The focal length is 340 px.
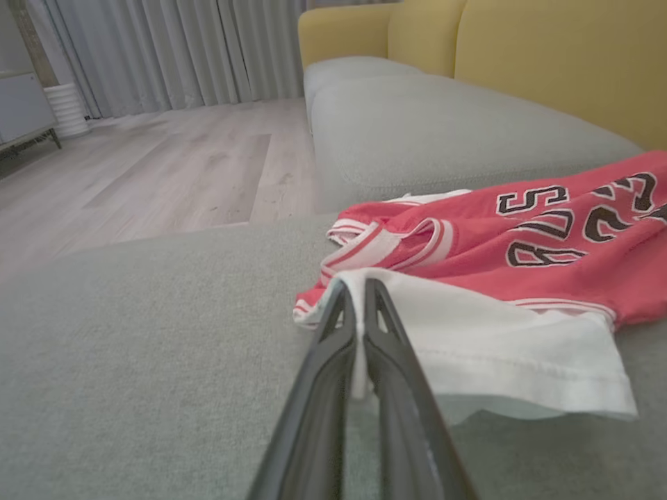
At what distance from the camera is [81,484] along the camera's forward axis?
146mm

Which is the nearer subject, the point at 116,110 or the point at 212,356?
the point at 212,356

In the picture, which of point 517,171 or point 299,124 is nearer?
point 517,171

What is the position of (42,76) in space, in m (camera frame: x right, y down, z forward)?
(-2.043, -1.217, 2.468)

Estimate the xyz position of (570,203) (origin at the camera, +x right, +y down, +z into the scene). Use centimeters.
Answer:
(17.7, -3.5, 24.0)

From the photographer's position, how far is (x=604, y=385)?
11.2cm

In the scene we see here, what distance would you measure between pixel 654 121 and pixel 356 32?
224.0 cm

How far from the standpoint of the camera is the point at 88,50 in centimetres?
299.1

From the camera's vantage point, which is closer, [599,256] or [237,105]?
[599,256]

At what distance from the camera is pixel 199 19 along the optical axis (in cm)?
296.6

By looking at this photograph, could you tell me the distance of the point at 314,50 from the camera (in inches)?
96.16

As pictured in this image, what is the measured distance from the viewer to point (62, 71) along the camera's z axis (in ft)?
9.658

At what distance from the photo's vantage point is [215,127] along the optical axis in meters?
2.495

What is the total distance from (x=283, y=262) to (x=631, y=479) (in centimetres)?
23.8

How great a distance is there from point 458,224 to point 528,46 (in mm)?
964

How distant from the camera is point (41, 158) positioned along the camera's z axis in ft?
7.272

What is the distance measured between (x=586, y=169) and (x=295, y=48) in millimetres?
3209
